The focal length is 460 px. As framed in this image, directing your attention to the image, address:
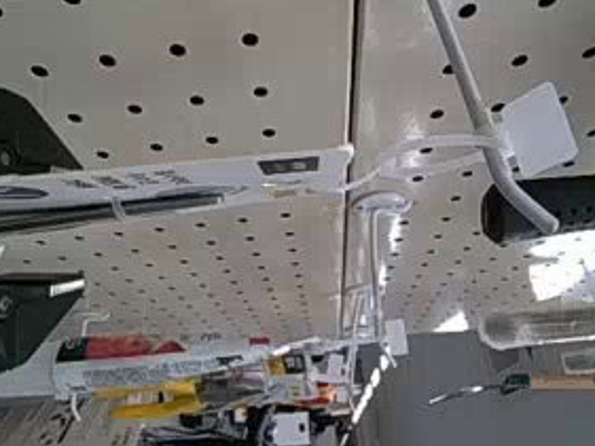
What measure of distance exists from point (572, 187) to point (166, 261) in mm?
287

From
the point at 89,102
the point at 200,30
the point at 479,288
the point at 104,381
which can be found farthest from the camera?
the point at 479,288

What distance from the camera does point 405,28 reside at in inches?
7.17

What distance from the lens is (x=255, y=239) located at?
33.8cm

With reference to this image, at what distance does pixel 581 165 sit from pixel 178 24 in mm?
243

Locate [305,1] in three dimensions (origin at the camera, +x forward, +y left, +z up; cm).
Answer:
(16.6, -0.3, 8.0)

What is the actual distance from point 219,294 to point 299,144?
242 mm

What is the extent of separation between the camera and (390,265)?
40.7 centimetres

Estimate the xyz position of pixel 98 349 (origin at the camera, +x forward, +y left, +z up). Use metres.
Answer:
(0.263, 0.118, -0.076)

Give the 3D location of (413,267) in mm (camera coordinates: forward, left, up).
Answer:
(415, -103, -40)

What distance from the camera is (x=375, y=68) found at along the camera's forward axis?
0.199 metres

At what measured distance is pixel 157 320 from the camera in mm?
506

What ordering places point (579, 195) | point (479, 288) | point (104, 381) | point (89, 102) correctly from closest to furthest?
point (579, 195) → point (89, 102) → point (104, 381) → point (479, 288)

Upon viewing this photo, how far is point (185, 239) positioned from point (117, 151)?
10.9cm

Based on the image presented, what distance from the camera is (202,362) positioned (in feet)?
0.840

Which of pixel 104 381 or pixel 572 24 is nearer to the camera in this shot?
pixel 572 24

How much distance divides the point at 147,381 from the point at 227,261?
0.127 meters

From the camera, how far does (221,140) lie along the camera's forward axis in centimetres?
23.2

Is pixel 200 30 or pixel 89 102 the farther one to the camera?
pixel 89 102

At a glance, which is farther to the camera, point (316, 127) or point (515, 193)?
point (316, 127)

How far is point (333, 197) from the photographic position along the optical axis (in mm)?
293

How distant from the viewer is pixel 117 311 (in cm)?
46.9

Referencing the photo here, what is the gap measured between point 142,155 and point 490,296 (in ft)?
1.385
